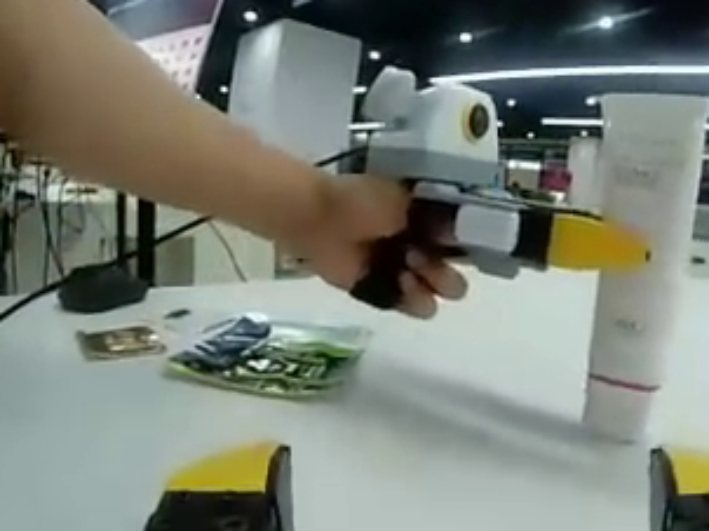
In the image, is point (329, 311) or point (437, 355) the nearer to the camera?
point (437, 355)

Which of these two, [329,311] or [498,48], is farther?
[498,48]

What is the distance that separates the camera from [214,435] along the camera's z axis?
0.233 meters

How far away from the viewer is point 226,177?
0.269 metres

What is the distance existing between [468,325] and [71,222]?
1.627 meters

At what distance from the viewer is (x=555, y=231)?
0.663 feet

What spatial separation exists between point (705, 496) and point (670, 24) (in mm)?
4783

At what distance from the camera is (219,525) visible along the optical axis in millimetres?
83

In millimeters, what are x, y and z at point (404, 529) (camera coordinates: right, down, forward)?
(14, 101, 170)

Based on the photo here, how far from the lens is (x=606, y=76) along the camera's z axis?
432.7 cm

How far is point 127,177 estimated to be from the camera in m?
0.252

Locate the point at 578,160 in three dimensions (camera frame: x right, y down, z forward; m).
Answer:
(2.222, -1.055, 4.535)

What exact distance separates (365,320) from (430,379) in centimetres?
15.0

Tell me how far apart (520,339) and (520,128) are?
4.895 m

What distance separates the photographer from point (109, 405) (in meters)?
0.247

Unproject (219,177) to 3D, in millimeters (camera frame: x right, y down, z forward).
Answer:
(-77, -47, 268)

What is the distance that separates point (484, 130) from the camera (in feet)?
0.960

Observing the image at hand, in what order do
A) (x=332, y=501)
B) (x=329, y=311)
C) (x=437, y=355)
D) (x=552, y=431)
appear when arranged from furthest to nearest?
(x=329, y=311) > (x=437, y=355) > (x=552, y=431) > (x=332, y=501)

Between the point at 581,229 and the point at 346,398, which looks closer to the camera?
the point at 581,229

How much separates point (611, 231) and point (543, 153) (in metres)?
4.991

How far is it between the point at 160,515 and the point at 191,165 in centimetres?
20.8

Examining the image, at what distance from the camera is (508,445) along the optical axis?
23.8cm

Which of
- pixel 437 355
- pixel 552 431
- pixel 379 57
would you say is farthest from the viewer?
pixel 379 57
